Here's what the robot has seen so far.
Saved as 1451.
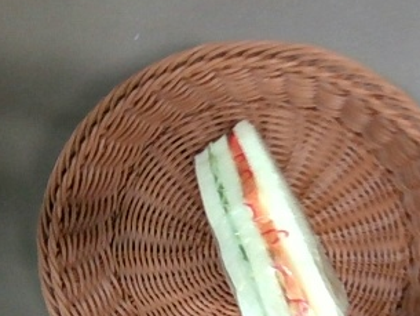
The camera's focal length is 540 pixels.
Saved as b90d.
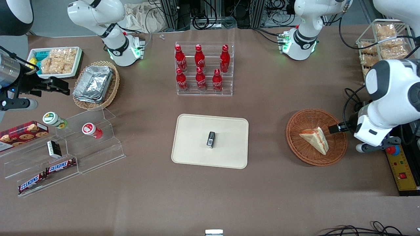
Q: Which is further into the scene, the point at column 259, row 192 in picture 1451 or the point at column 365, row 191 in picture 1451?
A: The point at column 365, row 191 in picture 1451, it's more distant.
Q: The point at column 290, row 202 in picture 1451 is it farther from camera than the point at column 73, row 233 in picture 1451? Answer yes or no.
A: no
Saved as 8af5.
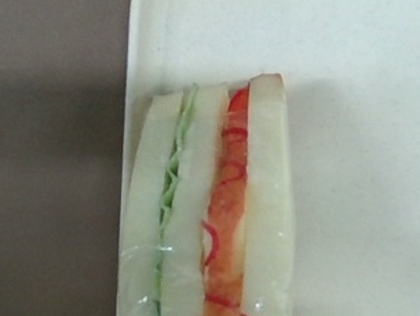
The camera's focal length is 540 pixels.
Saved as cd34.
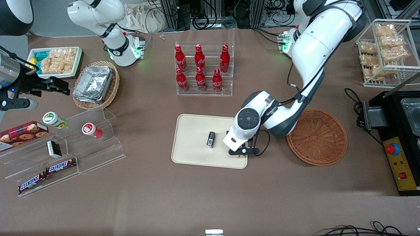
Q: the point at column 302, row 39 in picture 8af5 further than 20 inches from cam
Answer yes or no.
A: no
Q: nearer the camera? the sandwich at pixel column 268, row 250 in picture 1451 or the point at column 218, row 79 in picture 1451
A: The sandwich at pixel column 268, row 250 in picture 1451 is closest.
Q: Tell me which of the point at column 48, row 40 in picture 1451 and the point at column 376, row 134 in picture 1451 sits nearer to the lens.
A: The point at column 376, row 134 in picture 1451 is the nearer one.
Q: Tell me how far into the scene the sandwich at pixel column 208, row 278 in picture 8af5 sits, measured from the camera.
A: It's about 5.5 inches away.
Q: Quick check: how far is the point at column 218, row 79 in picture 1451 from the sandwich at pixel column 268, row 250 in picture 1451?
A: The distance is about 4.5 inches.
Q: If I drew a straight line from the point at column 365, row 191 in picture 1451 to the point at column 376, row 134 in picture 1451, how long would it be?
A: 1.7 inches or so.
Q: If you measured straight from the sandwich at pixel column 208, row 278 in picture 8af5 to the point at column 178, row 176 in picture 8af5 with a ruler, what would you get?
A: About 1.4 inches, straight-line.
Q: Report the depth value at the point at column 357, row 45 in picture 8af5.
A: Roughly 7.9 inches.
